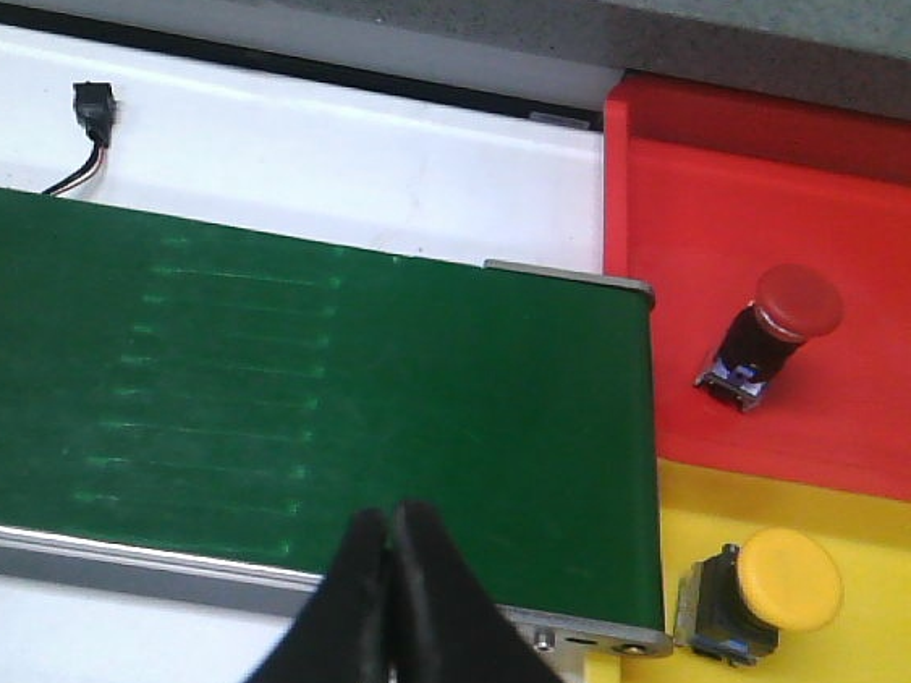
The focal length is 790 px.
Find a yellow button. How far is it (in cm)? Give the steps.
Pixel: (790, 581)
Opposite edges: (738, 579), (840, 579)
Apparent size = 840 − 738 = 102 px
True size ≈ 3.7 cm
Distance = focal length × true size ÷ apparent size = 790 × 3.7 ÷ 102 = 28.7 cm
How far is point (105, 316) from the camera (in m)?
0.327
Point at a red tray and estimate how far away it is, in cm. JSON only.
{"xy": [728, 183], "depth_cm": 49.5}
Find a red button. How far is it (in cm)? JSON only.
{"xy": [798, 298], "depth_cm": 35.8}
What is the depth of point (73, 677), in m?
0.322
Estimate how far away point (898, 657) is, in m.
0.354
